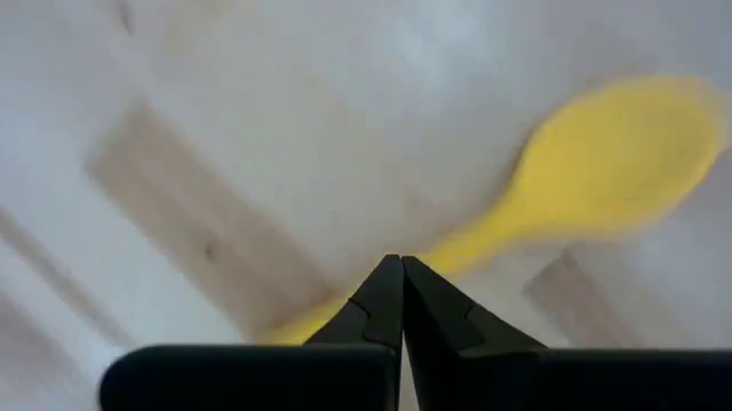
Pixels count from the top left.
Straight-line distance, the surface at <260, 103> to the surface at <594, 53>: 12.1 centimeters.
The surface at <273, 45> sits 13.5 centimeters from the camera.
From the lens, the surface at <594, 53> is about 13.0 centimeters away.
